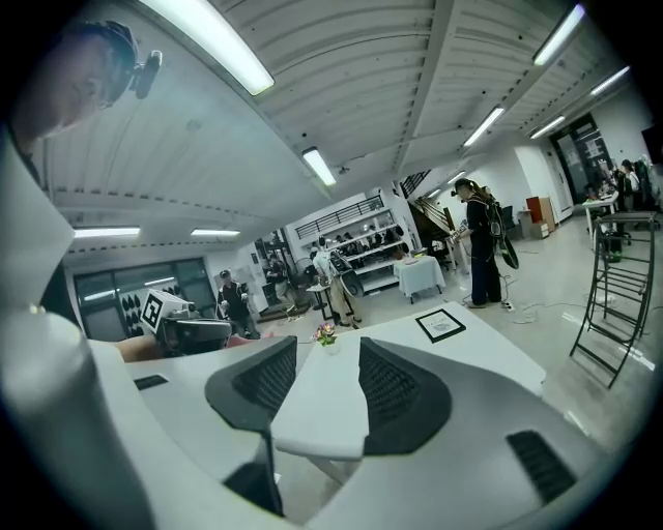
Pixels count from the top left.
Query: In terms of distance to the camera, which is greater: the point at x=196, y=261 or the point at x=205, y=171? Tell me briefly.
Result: The point at x=196, y=261, by depth.
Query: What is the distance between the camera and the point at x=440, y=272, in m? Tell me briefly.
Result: Looks like 2.30m.
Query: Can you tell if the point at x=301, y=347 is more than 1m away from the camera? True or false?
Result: true
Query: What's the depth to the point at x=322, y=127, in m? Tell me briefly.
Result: Around 1.74m.
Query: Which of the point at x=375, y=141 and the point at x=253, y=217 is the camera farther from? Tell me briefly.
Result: The point at x=253, y=217 is further away.
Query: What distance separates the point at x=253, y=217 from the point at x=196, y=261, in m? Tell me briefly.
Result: Around 2.25m.
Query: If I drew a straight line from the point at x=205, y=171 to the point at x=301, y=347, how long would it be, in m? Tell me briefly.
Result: ~3.03m
